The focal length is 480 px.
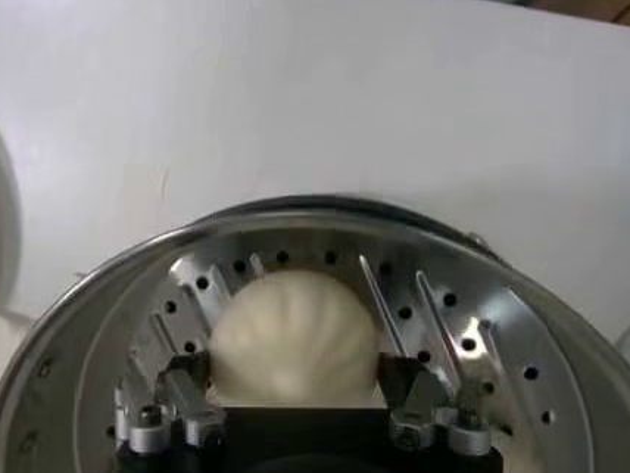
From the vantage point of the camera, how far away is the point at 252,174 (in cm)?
39.0

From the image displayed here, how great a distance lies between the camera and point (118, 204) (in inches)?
15.75

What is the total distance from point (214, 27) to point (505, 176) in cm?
25.1

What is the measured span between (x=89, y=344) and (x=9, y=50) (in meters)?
0.29

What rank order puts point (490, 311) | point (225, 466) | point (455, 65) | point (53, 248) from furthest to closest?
1. point (53, 248)
2. point (455, 65)
3. point (490, 311)
4. point (225, 466)

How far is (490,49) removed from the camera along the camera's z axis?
1.200ft

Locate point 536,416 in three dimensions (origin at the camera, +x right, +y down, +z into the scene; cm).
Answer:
(11.1, 9.0, 25.0)

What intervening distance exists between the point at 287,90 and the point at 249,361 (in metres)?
0.24

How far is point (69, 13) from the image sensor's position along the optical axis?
0.38 metres

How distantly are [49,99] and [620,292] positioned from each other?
48.3 cm

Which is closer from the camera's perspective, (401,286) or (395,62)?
(401,286)

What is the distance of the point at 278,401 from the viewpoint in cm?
21.0

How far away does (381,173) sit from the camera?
38.3 centimetres

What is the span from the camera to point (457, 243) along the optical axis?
6.78 inches

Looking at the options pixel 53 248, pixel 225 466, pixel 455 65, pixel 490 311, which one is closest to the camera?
pixel 225 466

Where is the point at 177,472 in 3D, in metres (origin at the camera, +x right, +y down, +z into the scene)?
(-0.039, 0.066, 0.130)

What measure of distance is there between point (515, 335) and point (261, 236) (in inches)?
5.30

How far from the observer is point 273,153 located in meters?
0.39

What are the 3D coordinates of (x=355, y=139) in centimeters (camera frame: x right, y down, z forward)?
(3.0, -7.5, 38.1)

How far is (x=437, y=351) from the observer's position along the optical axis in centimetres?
25.0

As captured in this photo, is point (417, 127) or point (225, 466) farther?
point (417, 127)

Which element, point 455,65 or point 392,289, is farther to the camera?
point 455,65

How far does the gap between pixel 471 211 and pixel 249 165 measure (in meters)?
0.18
